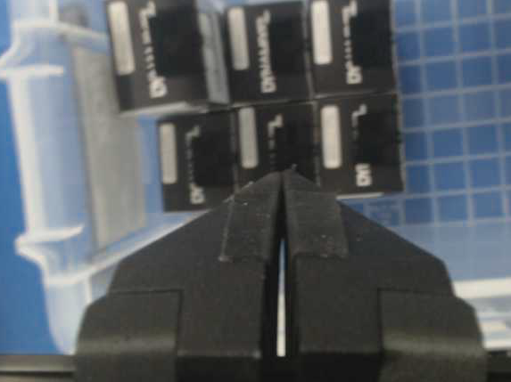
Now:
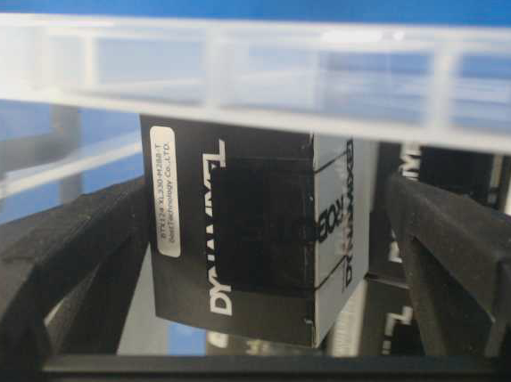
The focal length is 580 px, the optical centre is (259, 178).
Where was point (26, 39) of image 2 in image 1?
out of view
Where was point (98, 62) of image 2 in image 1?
out of view
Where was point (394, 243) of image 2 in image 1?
[261, 83]
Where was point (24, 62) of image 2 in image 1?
out of view
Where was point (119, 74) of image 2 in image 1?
out of view
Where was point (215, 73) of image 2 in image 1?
out of view
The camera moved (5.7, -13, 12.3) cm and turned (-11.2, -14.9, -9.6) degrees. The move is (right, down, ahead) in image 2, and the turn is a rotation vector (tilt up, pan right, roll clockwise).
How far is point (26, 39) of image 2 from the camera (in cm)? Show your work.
Match in image 1: out of view, so can't triangulate
Depth by eye ~ 9.1 cm
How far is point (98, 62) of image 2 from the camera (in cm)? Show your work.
Match in image 1: out of view, so can't triangulate
Depth by eye ~ 8.7 cm
